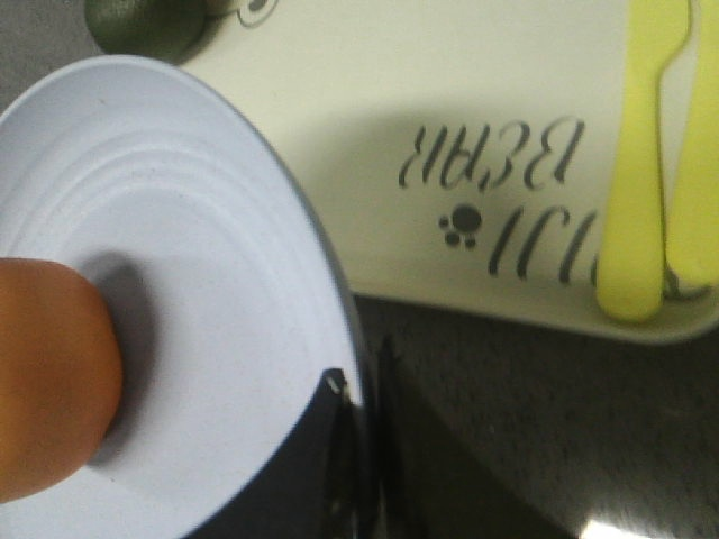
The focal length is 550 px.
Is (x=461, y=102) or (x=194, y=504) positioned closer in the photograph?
(x=194, y=504)

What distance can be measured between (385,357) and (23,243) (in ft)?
0.503

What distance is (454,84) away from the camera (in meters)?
0.265

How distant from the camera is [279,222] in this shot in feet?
0.454

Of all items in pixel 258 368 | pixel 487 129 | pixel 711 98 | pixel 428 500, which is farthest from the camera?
pixel 487 129

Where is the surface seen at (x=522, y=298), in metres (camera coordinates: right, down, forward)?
(0.067, 0.017, 0.222)

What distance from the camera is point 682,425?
0.190m

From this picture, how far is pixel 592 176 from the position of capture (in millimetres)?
220

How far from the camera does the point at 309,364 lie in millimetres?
137

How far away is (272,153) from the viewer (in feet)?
0.418

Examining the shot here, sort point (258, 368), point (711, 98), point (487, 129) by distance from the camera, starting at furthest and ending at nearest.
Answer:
point (487, 129)
point (711, 98)
point (258, 368)

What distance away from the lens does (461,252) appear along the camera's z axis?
0.243m

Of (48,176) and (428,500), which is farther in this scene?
(48,176)

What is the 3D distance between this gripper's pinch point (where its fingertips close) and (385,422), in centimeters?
2.5

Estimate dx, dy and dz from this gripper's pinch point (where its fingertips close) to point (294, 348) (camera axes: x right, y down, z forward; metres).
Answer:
(-0.018, -0.009, 0.024)

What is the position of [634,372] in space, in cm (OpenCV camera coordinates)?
(10.0, 4.2, 20.1)

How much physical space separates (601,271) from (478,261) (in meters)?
0.050

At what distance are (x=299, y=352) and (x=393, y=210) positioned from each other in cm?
14.0

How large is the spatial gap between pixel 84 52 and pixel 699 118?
44.9cm

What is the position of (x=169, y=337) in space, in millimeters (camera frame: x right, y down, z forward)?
(-56, 24, 168)

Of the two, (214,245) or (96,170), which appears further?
(96,170)

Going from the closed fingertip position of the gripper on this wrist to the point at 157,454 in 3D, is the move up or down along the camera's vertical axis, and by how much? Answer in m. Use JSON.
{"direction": "down", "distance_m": 0.027}

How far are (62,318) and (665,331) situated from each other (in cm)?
19.2

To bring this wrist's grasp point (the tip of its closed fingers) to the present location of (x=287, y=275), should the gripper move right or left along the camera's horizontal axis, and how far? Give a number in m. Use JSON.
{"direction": "left", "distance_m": 0.021}

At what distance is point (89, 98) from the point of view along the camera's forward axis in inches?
6.57

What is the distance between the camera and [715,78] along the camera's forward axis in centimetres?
20.1

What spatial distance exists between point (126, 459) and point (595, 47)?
235 millimetres
